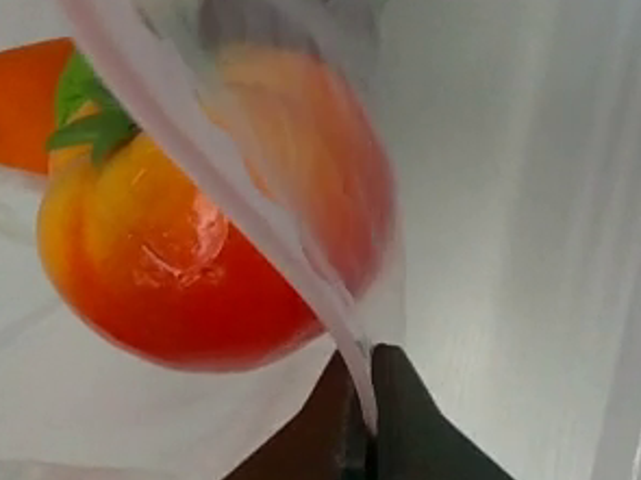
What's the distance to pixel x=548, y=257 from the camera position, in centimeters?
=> I'd estimate 29.9 centimeters.
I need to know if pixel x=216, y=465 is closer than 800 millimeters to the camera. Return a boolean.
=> true
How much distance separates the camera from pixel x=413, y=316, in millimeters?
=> About 321 millimeters from the camera.
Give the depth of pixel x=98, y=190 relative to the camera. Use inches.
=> Estimated at 6.4 inches.
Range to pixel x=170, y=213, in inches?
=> The depth is 6.3 inches.
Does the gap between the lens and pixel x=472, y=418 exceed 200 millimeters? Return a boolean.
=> true
